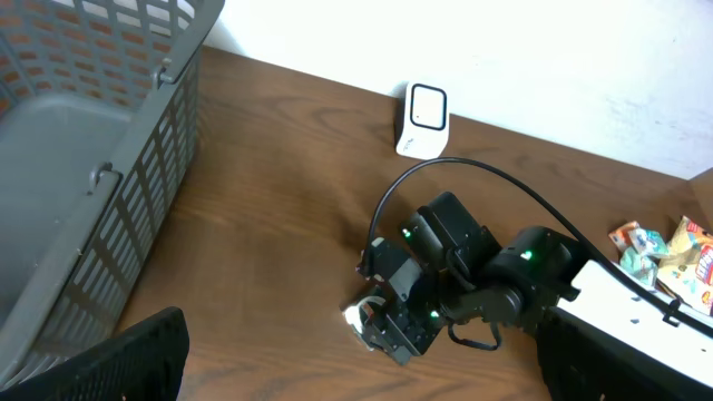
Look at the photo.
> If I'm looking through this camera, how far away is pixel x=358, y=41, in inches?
25.6 inches
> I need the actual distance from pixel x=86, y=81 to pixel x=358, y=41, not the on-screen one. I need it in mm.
424 millimetres
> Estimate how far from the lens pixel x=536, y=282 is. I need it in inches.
10.7 inches
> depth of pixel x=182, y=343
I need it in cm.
9.6 centimetres
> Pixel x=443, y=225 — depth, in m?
0.339 metres
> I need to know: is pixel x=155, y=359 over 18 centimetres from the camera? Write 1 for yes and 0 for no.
0
